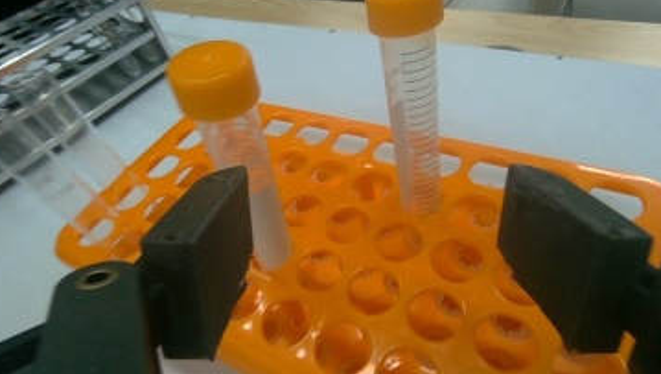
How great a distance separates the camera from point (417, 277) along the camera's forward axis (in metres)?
0.138

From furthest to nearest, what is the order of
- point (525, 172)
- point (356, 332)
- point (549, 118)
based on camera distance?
point (549, 118) → point (356, 332) → point (525, 172)

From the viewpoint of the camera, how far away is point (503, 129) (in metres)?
0.247

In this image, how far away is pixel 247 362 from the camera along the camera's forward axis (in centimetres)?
13.4

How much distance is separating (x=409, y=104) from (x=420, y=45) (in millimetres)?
19

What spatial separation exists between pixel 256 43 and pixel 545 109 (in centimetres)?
27.4

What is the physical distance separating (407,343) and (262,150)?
0.074 meters

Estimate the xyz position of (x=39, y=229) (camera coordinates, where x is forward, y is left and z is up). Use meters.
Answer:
(0.276, 0.196, -0.029)

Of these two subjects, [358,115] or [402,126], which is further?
[358,115]

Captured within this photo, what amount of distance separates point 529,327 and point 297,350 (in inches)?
2.89

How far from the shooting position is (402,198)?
16.0cm

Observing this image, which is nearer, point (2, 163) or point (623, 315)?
point (623, 315)

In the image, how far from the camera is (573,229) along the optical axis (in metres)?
0.073

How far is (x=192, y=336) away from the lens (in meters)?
0.073

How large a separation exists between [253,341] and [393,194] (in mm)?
79

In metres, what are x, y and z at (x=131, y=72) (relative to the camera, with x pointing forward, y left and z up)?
(0.369, 0.178, 0.103)

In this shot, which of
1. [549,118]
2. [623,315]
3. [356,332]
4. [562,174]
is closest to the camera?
[623,315]

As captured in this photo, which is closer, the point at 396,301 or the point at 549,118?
the point at 396,301

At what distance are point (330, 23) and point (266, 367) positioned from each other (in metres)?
0.398

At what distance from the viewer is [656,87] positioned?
0.244 m

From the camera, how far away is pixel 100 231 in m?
0.186

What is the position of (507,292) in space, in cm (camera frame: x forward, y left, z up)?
(12.9, -5.9, -3.5)

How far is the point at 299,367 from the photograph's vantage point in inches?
4.97
